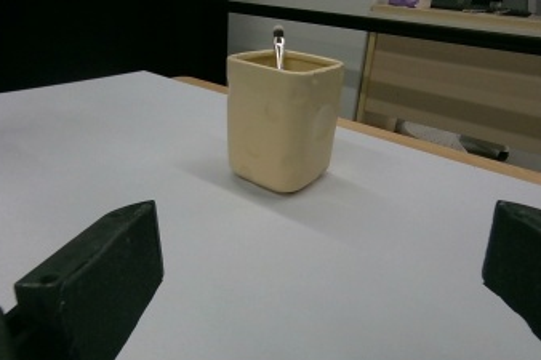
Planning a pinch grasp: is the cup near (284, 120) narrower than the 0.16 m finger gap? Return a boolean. true
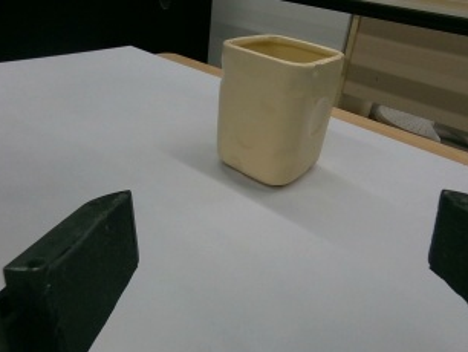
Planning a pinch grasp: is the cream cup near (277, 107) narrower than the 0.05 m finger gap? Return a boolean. false
